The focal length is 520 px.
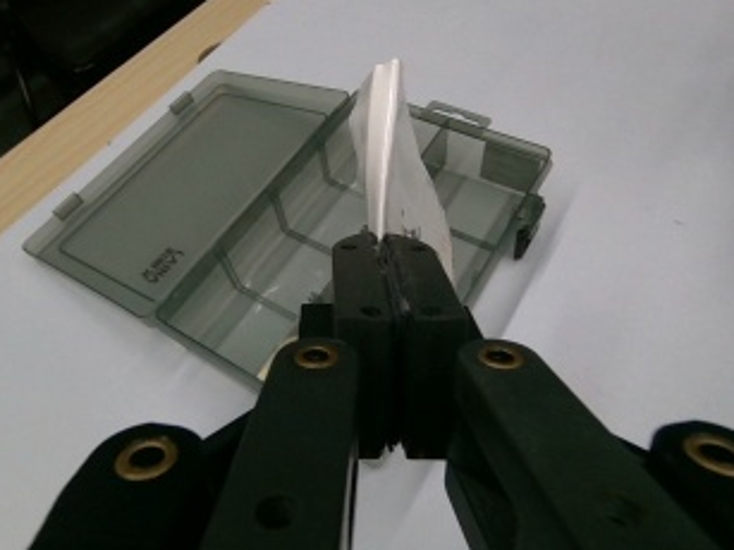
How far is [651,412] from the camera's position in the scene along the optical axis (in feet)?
0.82

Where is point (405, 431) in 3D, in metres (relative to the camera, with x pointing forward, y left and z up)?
(0.085, -0.006, -0.026)

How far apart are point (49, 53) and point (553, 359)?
0.97 m

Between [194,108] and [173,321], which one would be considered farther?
[194,108]

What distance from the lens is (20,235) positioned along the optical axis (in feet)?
1.11

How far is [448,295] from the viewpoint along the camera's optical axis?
9.1cm

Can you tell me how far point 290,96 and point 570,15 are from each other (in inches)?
9.72

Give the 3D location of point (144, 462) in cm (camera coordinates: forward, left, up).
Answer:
(6.1, 2.7, -2.3)

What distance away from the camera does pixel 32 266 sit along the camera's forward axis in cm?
32.3

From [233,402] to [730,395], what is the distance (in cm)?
24.3

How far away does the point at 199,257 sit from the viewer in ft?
0.89

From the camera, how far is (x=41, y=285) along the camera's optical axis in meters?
0.31

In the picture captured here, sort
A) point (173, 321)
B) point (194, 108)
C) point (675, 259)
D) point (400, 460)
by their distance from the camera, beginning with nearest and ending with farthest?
point (400, 460), point (173, 321), point (675, 259), point (194, 108)

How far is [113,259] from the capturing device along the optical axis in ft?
1.01

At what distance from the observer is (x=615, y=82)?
0.39 meters

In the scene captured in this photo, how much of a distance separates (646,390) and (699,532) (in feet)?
0.78

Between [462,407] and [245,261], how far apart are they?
0.805 feet

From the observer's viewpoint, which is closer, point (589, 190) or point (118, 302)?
point (118, 302)

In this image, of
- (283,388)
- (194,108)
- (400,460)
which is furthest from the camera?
(194,108)

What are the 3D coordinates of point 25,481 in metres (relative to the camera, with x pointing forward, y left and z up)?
(0.247, 0.169, -0.102)

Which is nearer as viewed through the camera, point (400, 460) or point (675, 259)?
point (400, 460)

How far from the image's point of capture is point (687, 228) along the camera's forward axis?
0.31 m

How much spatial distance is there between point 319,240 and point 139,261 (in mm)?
108
